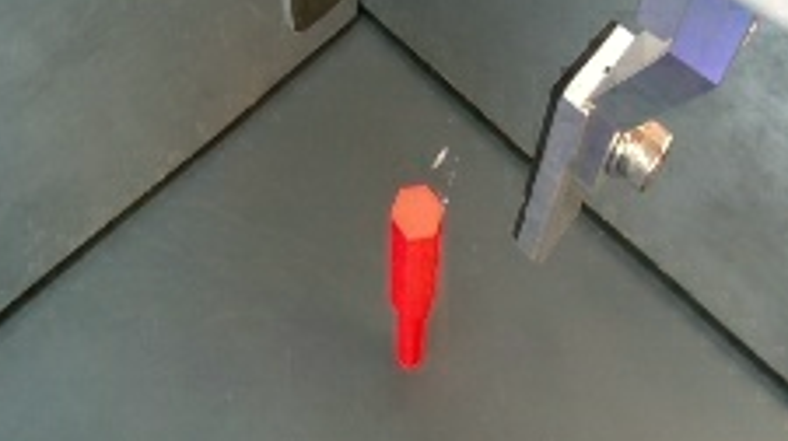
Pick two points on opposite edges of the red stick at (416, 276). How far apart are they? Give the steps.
Real size ~ 2.2 cm
Edges: (390, 276), (439, 276)
Size in the image = 439 - 390 = 49 px
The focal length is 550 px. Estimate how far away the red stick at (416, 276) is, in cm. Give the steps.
Distance from the camera = focal length * real size / size in the image = 550 * 2.2 / 49 = 24.7 cm
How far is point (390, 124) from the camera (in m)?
0.392
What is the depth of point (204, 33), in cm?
37.0
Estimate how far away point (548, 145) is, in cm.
11.6
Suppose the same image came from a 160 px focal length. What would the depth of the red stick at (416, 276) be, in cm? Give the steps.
Distance from the camera = focal length * real size / size in the image = 160 * 2.2 / 49 = 7.2 cm
